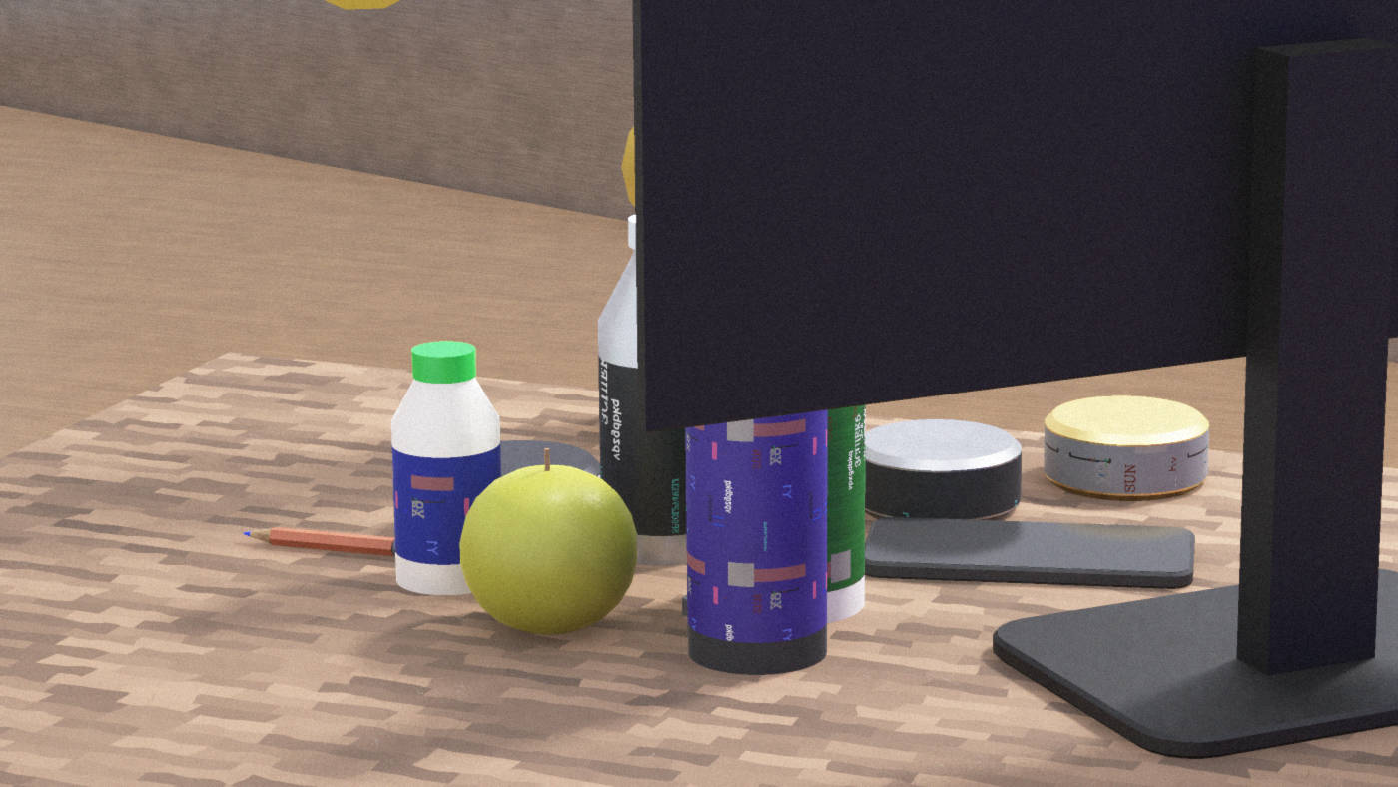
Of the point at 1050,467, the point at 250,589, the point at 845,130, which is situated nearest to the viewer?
the point at 845,130

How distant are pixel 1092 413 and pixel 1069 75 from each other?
0.426 meters

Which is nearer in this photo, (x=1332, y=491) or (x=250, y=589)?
(x=1332, y=491)

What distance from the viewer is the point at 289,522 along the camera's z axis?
182.3 cm

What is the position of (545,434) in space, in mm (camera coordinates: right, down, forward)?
(-84, 23, 1977)

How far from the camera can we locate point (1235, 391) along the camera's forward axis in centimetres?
450.1

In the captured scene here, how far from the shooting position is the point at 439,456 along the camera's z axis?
5.544 ft

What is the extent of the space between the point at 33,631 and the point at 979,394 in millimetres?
2908

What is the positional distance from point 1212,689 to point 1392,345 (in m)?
3.164

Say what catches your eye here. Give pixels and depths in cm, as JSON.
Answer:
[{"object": "pencil", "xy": [326, 540], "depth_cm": 177.2}]

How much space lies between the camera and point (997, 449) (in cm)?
181.3

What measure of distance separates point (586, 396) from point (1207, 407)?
8.101ft

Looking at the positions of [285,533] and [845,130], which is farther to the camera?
[285,533]

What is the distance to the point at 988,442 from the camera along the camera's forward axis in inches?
71.89

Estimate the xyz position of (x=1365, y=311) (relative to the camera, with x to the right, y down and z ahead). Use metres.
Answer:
(0.283, -0.035, 1.535)

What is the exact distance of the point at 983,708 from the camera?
1551mm

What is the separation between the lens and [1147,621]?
5.349ft

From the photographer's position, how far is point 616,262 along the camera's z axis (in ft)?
17.129
